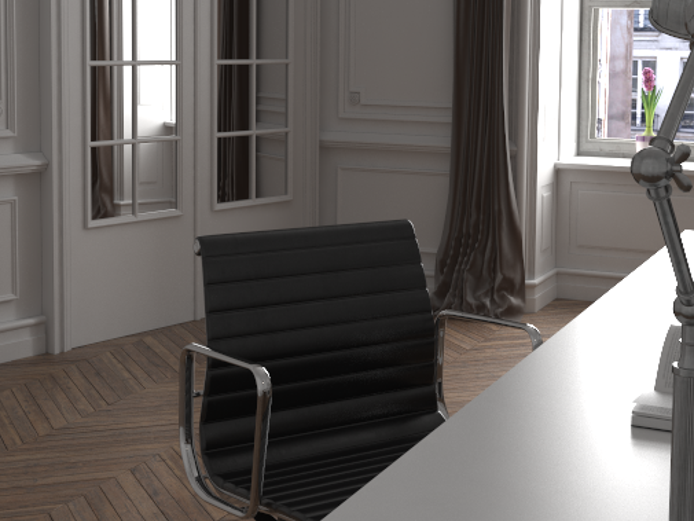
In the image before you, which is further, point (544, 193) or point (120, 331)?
point (544, 193)

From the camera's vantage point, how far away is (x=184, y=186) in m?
5.49

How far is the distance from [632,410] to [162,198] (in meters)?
3.88

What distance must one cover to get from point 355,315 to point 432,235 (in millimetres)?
3598

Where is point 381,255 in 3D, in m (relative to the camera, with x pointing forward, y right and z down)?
(2.47, 0.07, -0.01)

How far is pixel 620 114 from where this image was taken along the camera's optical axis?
890 centimetres

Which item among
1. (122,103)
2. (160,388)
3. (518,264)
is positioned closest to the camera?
(160,388)

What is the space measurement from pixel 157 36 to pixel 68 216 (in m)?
0.88

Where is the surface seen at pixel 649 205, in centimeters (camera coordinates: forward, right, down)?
(585, 147, -27)

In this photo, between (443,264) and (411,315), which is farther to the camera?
(443,264)

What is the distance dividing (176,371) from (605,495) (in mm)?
3458

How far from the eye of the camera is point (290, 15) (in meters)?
5.82

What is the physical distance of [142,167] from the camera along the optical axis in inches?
208

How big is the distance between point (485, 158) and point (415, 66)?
1.99ft

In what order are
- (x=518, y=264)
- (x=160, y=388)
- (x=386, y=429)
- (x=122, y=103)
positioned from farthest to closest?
1. (x=518, y=264)
2. (x=122, y=103)
3. (x=160, y=388)
4. (x=386, y=429)

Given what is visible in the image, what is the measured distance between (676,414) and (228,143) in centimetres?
466

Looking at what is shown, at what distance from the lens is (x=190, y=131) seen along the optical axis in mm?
5464

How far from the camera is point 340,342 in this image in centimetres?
240

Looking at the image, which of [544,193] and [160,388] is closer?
[160,388]

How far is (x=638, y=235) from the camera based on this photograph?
5.89 m

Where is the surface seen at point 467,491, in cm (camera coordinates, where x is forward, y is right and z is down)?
(151, 15, 28)

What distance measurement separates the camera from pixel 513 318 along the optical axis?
18.3ft

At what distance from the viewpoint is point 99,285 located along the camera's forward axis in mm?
5210
